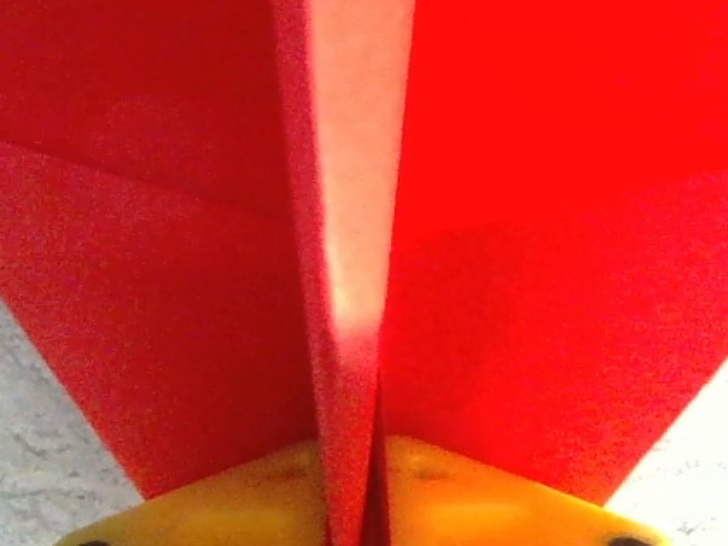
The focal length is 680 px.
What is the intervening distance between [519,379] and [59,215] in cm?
4.9

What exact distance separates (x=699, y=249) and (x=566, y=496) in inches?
1.15

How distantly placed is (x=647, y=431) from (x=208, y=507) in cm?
5.1

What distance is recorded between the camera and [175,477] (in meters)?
0.087

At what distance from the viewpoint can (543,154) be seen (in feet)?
0.190

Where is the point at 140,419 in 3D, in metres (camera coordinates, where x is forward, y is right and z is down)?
(0.079, -0.026, 0.017)

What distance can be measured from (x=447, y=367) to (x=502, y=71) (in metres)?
0.032

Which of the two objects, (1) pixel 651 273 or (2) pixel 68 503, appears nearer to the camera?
(1) pixel 651 273

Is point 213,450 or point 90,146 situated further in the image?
point 213,450

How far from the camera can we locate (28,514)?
0.096 metres

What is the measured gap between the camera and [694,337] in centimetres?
7.2

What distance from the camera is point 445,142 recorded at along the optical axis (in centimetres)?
5.8

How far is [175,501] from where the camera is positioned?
0.073 m

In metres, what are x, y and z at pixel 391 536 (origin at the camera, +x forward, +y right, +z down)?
(0.068, 0.003, 0.025)

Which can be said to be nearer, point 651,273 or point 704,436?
point 651,273

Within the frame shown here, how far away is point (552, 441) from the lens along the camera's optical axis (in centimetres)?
8.1

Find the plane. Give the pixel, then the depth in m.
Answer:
(130, 114), 0.056 m

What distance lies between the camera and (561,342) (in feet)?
0.230
